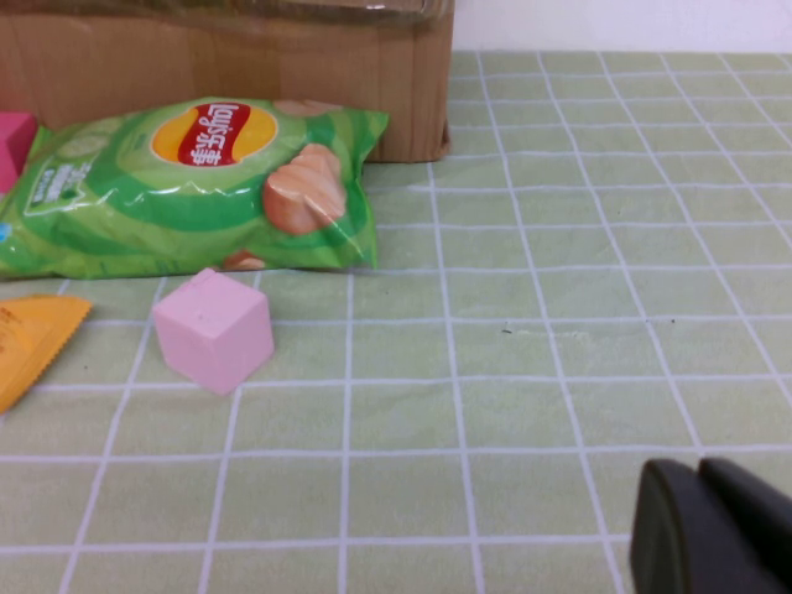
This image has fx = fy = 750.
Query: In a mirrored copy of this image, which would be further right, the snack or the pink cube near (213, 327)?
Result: the snack
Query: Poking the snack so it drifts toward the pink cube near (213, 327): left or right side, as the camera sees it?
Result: left
